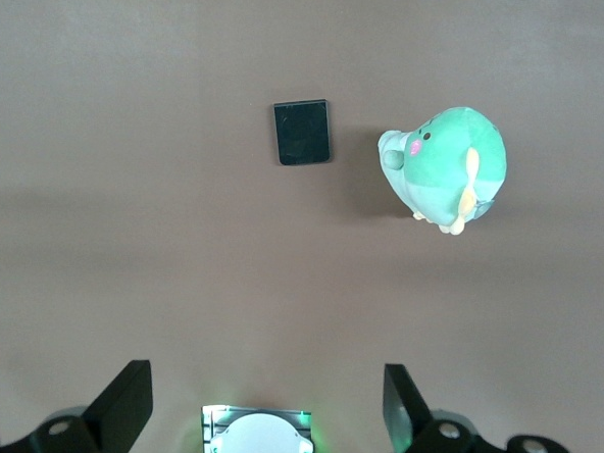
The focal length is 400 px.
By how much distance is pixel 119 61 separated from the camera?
1.740 ft

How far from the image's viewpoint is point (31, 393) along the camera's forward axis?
2.288ft

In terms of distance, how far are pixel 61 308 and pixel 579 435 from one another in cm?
93.2

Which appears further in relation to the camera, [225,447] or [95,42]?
[225,447]

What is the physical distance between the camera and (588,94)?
537 mm

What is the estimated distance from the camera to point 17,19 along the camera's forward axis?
51.6cm

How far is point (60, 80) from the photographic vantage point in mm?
538

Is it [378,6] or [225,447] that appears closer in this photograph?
[378,6]

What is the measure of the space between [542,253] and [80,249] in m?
0.719

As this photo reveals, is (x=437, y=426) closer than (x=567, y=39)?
Yes

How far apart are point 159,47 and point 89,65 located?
0.334ft

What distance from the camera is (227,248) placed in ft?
2.003

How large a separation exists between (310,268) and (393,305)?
14.8 centimetres

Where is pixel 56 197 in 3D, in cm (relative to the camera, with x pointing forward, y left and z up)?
(58.8, 37.1, 4.4)

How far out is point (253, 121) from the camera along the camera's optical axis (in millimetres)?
554

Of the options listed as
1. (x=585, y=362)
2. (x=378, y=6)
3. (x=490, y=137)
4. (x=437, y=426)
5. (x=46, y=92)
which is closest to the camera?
(x=437, y=426)

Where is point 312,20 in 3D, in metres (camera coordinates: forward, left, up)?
(0.514, -0.014, 0.268)

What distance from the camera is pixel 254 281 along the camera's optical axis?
2.055 feet

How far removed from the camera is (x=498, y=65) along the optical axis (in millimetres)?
528

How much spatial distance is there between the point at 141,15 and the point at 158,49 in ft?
0.148

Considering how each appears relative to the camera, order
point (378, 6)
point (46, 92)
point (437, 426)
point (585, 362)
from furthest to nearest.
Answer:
point (585, 362) > point (46, 92) > point (378, 6) > point (437, 426)

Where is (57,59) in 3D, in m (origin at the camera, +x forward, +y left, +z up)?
(0.530, 0.333, 0.227)

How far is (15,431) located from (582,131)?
1.075 metres
